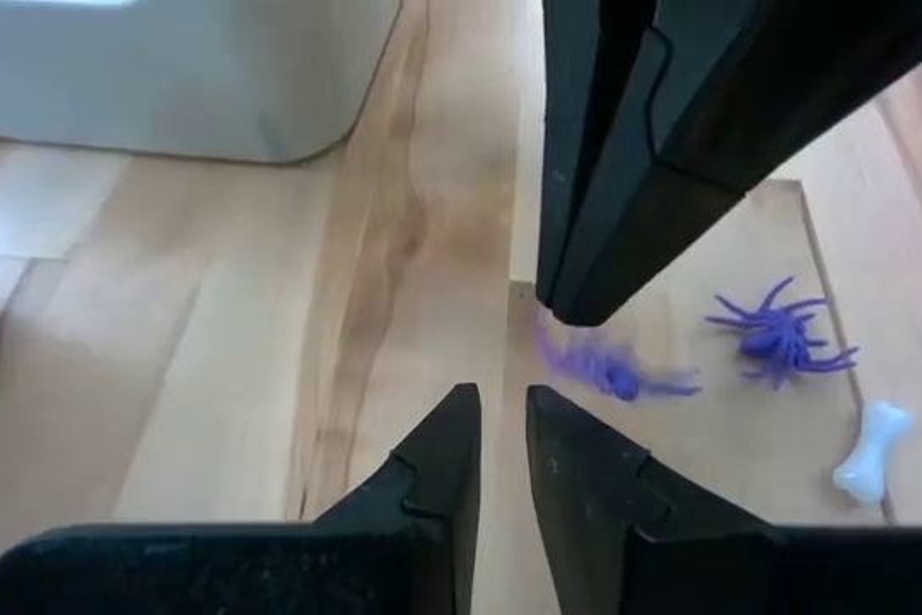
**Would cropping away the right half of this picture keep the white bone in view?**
no

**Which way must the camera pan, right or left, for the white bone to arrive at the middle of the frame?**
right

